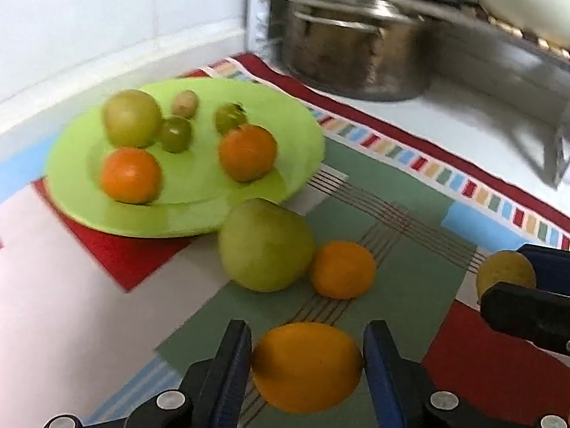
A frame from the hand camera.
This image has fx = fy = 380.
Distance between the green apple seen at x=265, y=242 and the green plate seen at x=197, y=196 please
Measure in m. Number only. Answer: 0.094
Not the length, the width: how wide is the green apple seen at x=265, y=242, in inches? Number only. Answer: 1.8
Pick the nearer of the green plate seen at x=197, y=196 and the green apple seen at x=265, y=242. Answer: green apple
